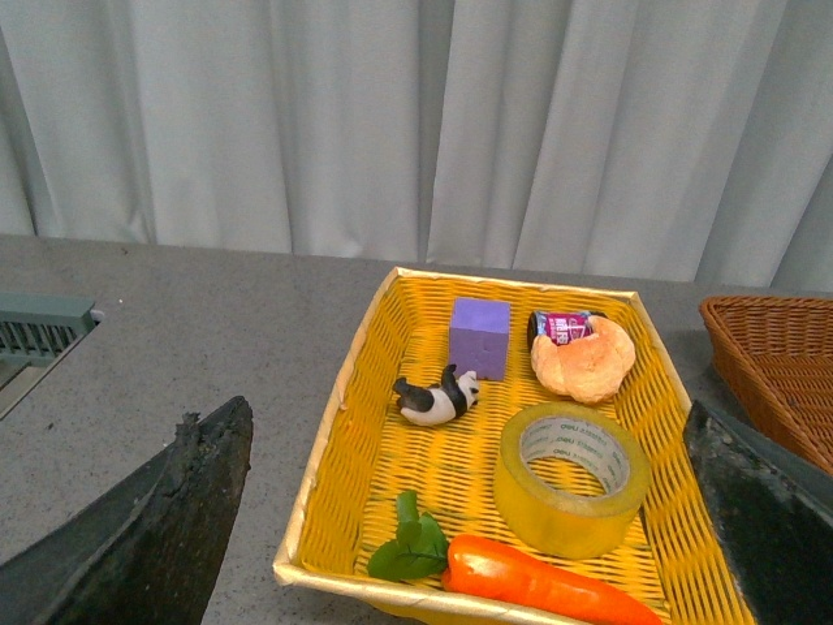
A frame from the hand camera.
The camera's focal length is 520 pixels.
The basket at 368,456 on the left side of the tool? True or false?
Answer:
True.
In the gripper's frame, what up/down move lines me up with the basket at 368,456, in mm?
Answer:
Move 236 millimeters down.
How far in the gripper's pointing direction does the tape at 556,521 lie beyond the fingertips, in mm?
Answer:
Something like 155 millimeters.
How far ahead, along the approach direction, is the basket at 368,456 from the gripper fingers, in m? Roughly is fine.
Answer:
About 0.23 meters along the axis.
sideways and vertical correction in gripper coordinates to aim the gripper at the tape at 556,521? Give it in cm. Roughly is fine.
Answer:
Move 8 centimeters right and 22 centimeters down.
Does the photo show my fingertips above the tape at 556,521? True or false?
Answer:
True.
